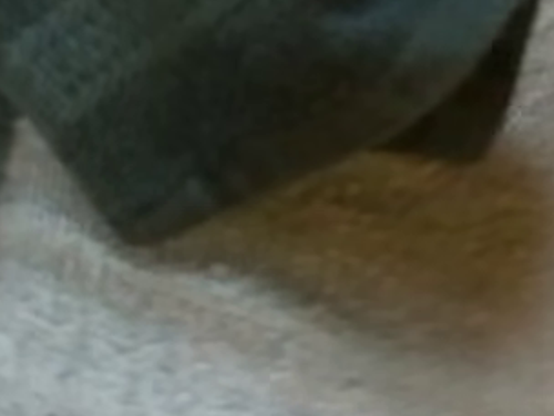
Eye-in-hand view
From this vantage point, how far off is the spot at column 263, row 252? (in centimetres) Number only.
30.1
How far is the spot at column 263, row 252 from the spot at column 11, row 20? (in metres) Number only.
0.088
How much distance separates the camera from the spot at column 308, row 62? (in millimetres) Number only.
278
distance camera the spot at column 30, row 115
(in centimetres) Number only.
28.4
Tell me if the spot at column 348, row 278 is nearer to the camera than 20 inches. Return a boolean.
true
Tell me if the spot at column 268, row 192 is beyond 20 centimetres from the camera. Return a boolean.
true
